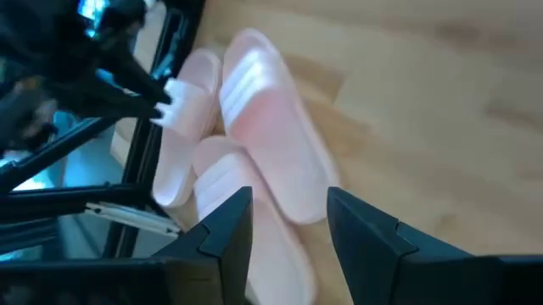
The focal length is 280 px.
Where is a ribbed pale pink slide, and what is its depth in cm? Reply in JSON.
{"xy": [268, 124], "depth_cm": 32.8}
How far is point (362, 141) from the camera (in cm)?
29.0
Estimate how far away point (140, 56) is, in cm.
52.3
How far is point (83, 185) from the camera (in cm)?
44.7
